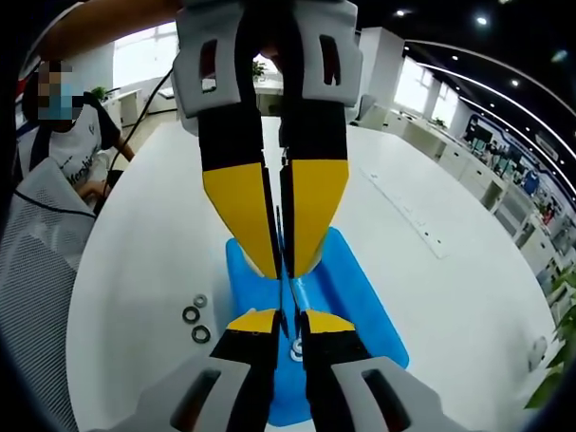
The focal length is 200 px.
The estimated distance from pixel (445, 184) to the blue rectangular container at (361, 304) is 26 inches.
Relative to the camera, pixel (124, 204) sits at a depth of 11 inches.
Going straight from pixel (158, 144) to pixel (442, 123) covers 240 inches.
The z-distance from the camera to the blue rectangular container at (361, 304) is 7 inches.
The camera depth at pixel (442, 123) is 150 inches.
A string stretched from pixel (381, 111) to pixel (413, 212) would measure 156 inches.
Looking at pixel (381, 111) and pixel (413, 212), the camera sits closer to pixel (413, 212).
From the camera, pixel (445, 184) is more distant than pixel (158, 144) by 4 inches.
